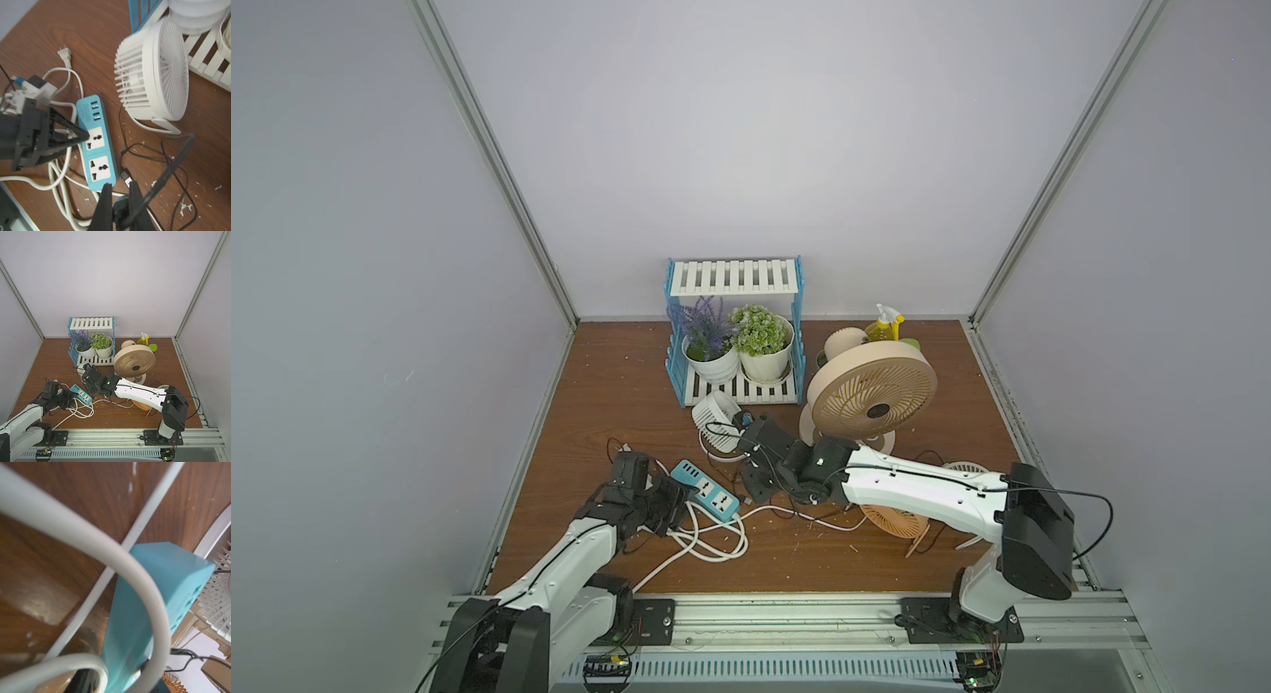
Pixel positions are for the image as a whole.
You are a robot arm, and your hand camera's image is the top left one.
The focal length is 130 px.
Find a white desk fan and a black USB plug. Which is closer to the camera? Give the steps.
White desk fan: pixel (161, 68), depth ≈ 15.1 cm
Black USB plug: pixel (125, 176), depth ≈ 23.7 cm
Comparison: 15.1 < 23.7
Answer: white desk fan
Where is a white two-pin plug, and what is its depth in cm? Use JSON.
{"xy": [64, 54], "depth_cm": 31.0}
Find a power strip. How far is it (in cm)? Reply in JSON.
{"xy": [97, 139], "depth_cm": 23.2}
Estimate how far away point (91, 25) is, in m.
0.339
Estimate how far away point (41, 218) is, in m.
0.250
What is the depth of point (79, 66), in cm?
31.5
